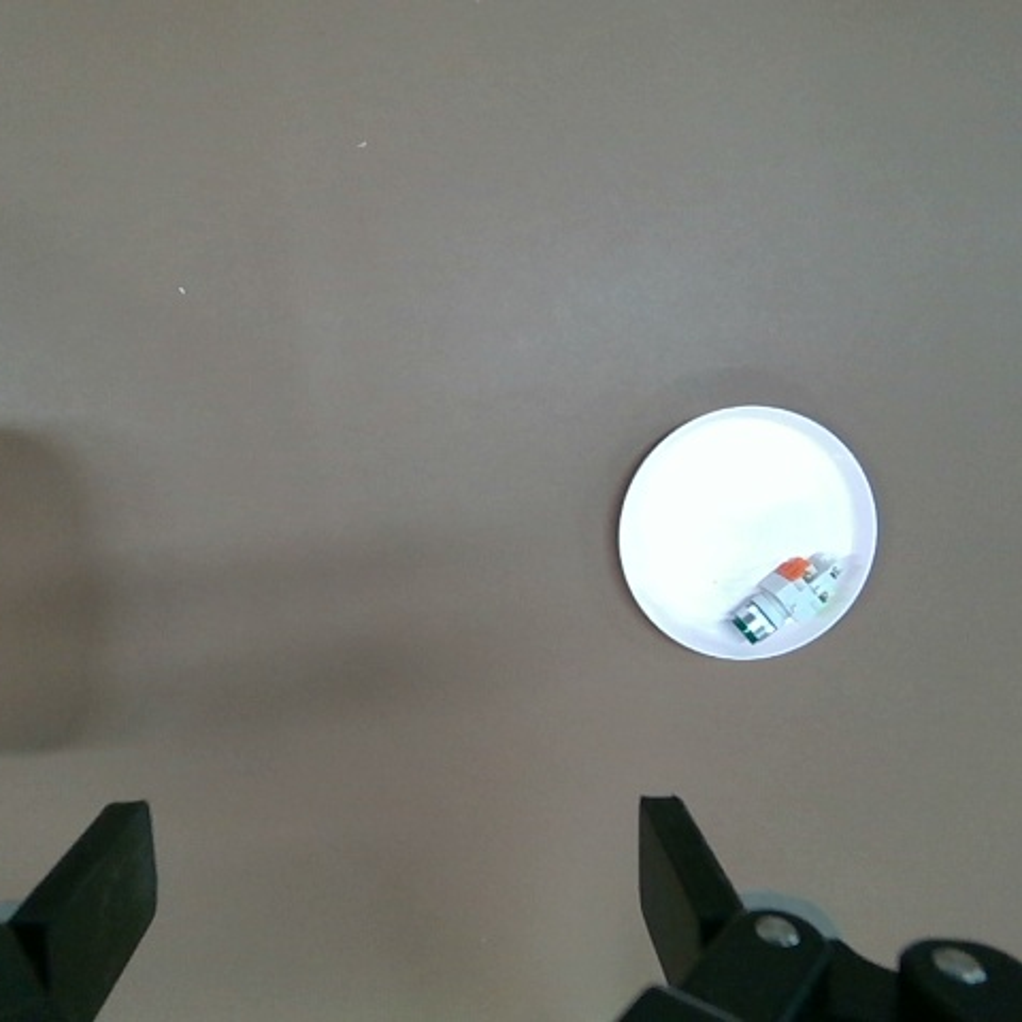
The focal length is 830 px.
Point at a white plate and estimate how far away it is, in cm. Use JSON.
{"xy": [750, 488], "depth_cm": 59.9}
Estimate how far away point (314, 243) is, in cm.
59.3
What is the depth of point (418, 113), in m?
0.58
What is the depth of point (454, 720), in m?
0.63
